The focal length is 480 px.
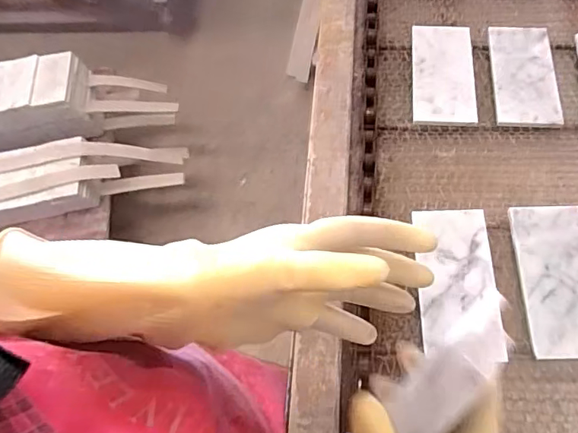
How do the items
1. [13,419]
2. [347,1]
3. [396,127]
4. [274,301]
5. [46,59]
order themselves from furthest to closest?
[46,59], [347,1], [396,127], [274,301], [13,419]

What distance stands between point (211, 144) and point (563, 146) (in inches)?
48.46

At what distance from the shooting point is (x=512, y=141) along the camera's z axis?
0.558 metres

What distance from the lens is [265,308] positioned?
305mm

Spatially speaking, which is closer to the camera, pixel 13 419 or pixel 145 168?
pixel 13 419

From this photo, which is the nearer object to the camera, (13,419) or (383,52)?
(13,419)

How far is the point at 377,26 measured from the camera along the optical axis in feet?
2.146

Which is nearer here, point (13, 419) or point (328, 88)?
point (13, 419)

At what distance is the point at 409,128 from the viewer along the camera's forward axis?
58.2cm

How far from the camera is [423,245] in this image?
33.5 centimetres

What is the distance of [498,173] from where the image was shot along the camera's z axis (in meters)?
0.551

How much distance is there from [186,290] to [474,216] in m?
0.338

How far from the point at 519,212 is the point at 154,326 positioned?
38.9 centimetres

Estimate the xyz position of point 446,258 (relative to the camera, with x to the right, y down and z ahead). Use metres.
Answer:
(0.168, 0.043, 0.490)

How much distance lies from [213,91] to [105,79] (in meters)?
0.684

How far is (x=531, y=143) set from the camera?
55.4cm

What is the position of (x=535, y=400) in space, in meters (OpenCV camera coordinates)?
(0.244, 0.179, 0.459)

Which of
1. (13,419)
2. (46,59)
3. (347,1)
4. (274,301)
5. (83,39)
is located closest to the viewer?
(13,419)

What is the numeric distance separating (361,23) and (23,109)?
971 mm

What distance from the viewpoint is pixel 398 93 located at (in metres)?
0.608

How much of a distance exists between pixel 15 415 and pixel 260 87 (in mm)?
1712

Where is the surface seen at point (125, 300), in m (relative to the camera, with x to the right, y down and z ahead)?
(-0.092, 0.046, 0.304)

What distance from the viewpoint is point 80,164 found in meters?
1.275
